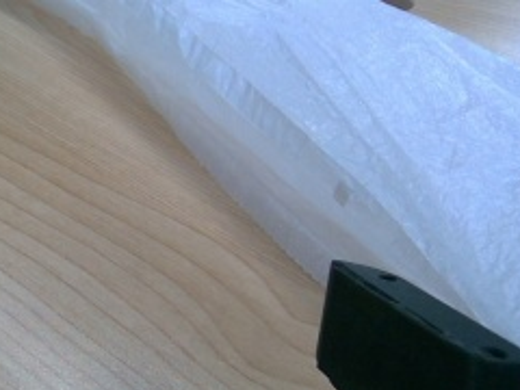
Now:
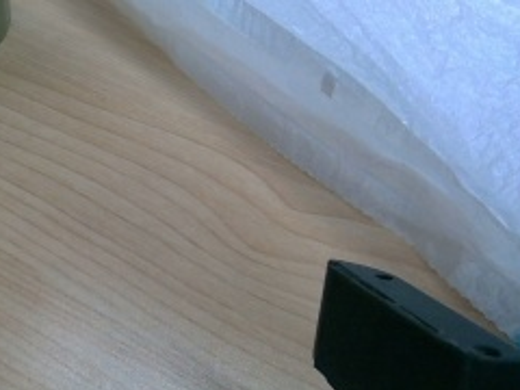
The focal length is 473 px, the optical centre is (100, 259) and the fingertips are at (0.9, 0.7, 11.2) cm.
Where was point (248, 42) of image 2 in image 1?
[257, 132]
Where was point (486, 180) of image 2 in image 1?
[497, 301]
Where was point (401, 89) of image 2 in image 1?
[411, 189]
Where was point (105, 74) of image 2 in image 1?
[102, 143]
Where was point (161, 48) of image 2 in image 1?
[163, 117]
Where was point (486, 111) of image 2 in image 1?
[495, 215]
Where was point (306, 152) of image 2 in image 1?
[310, 252]
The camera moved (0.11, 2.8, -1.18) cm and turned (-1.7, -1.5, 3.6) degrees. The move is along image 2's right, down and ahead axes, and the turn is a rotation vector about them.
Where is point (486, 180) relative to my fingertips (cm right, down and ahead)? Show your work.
In image 1: (497, 301)
Lens distortion: small
With the camera's turn undone = (497, 301) rotated by (1.7, 1.5, -3.6) degrees = (519, 262)
Parallax in y = 262 - 180 = 82 px
Pixels from centre = 262 - 259 = 3 px
Depth = (focal length * move down - pixels from centre * move ahead) / parallax = (473 * 2.8 - 3 * (-1.18)) / 82 = (1324.4 - (-3.54)) / 82 = 1327.94 / 82 = 16.2 cm
Right of the camera: about 13.4 cm
Down from the camera: about -2.7 cm
Offset = (right, down, depth) - fingertips = (13.4, -2.7, 16.2) - (0.9, 0.7, 11.2) = (12.5, -3.4, 5.0) cm
Between the fingers? no
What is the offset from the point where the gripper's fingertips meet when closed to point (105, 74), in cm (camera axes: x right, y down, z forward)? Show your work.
In image 1: (102, 143)
Lens distortion: small
With the camera's turn undone = (102, 143) rotated by (1.7, 1.5, -3.6) degrees = (107, 128)
Parallax in y = 128 - 74 = 54 px
Pixels from centre = 128 - 259 = -131 px
Depth = (focal length * move down - pixels from centre * move ahead) / parallax = (473 * 2.8 - (-131) * (-1.18)) / 54 = (1324.4 - 154.58) / 54 = 1169.82 / 54 = 21.7 cm
Right of the camera = (x - centre x) * depth / focal length = (105 - 100) * 21.7 / 473 = 0.2 cm
Down from the camera = (y - centre y) * depth / focal length = (74 - 259) * 21.7 / 473 = -8.5 cm
Offset = (right, down, depth) - fingertips = (0.2, -8.5, 21.7) - (0.9, 0.7, 11.2) = (-0.7, -9.2, 10.5) cm
Between the fingers? no
